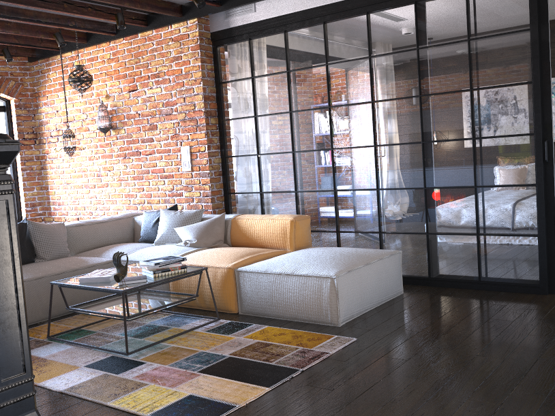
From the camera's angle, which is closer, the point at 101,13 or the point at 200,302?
the point at 200,302

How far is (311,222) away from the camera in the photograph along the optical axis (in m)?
5.65

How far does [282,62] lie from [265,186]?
1196mm

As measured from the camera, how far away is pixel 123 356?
3.69 meters

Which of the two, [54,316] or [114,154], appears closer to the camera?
[54,316]

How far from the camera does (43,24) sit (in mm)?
5903

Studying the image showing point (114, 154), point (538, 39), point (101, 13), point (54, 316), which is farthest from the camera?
point (114, 154)

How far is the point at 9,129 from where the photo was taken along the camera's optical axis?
25.5 ft

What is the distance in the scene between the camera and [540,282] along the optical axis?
448 cm

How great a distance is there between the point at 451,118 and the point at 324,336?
2088 millimetres

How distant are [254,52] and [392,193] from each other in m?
1.95

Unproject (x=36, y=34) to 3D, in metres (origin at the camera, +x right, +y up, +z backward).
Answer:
(-2.56, 1.84, -6.41)

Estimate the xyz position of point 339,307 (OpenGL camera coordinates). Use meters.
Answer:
(0.41, -0.66, -4.02)

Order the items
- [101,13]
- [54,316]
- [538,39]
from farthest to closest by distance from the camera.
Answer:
[101,13]
[54,316]
[538,39]

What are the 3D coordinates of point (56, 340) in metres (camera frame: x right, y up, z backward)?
(-1.49, -0.89, -4.09)

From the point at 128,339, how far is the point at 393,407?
2.02 meters

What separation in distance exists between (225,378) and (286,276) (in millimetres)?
1168

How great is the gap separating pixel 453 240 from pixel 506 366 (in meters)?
1.85

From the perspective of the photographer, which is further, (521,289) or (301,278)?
(521,289)

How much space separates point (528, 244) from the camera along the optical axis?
4.51 meters

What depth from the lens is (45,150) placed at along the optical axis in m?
7.71

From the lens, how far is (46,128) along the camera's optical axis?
25.1ft

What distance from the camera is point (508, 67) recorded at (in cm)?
445
